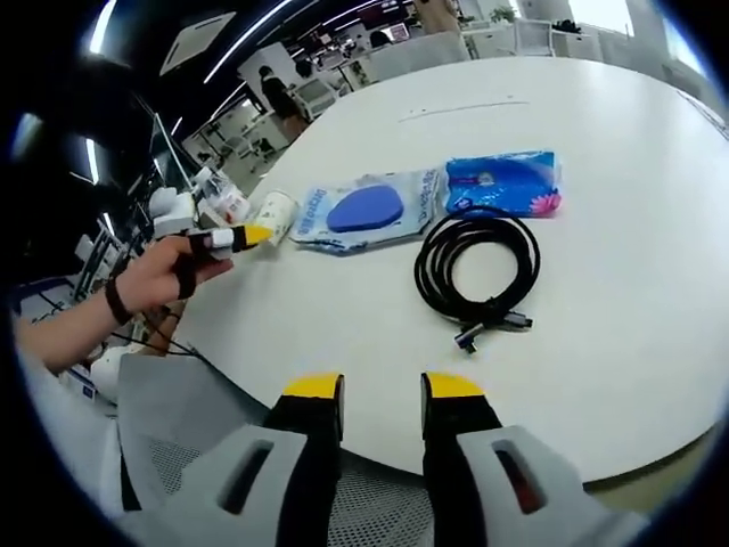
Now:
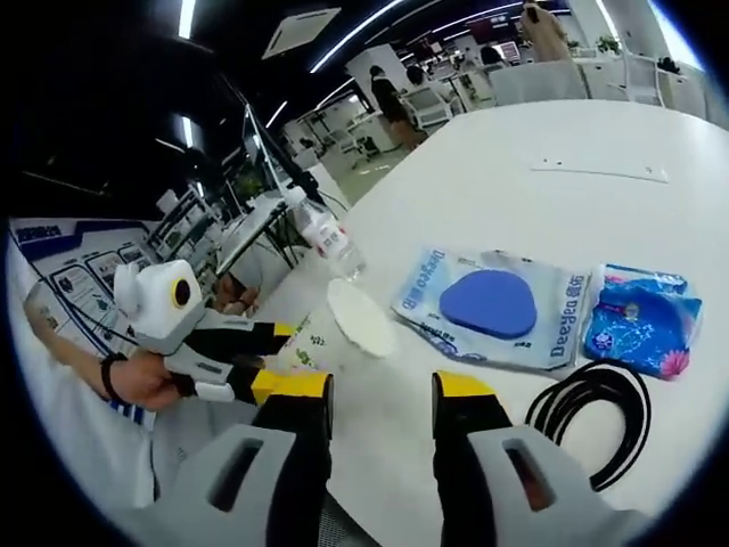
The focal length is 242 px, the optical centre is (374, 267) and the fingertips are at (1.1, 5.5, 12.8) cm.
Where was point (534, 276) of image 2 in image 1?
[397, 181]
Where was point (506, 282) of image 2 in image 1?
[374, 192]
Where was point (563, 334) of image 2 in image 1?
[424, 205]
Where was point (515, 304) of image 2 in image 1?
[383, 202]
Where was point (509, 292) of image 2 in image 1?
[378, 196]
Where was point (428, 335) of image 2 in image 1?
[321, 246]
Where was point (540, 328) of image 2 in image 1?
[407, 210]
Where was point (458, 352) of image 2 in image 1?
[345, 247]
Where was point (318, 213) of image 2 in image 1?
[223, 185]
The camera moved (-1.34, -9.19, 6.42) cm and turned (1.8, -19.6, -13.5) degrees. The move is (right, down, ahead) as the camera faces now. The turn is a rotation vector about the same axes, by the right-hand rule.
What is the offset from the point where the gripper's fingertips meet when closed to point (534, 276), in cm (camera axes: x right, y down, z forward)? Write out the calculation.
In image 1: (397, 181)
Lens distortion: too large to triangulate
Estimated depth: about 21.2 cm
Right of the camera: about 16.7 cm
Down from the camera: about 0.9 cm
Offset = (right, down, depth) - fingertips = (16.7, 0.9, 21.2) - (1.1, 5.5, 12.8) = (15.6, -4.6, 8.4) cm
If I closed now, would that point be between the fingertips? no
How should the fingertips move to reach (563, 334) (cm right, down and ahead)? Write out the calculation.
In image 1: (424, 205)
Lens distortion: too large to triangulate
Estimated depth: about 15.1 cm
Right of the camera: about 15.9 cm
Down from the camera: about 5.7 cm
Offset = (right, down, depth) - fingertips = (15.9, 5.7, 15.1) - (1.1, 5.5, 12.8) = (14.8, 0.2, 2.3) cm
If I closed now, would that point be between the fingertips? no
